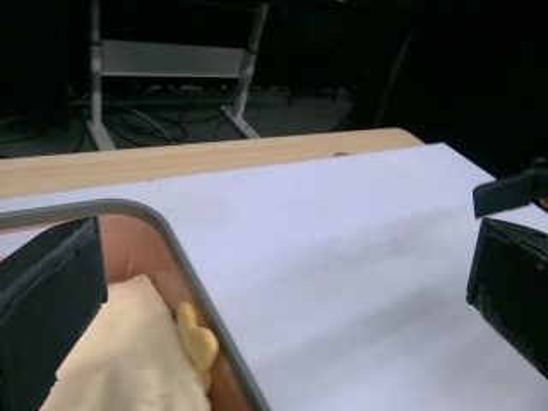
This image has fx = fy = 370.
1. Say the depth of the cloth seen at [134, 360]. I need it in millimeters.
215 millimeters
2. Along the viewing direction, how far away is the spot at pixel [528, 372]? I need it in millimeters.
364 millimeters
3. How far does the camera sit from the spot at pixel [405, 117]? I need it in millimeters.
1626 millimeters
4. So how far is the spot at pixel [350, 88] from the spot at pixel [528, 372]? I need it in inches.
109.0 inches
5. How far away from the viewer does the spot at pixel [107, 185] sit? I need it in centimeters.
43.1 centimeters
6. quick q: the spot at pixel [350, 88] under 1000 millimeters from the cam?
nope
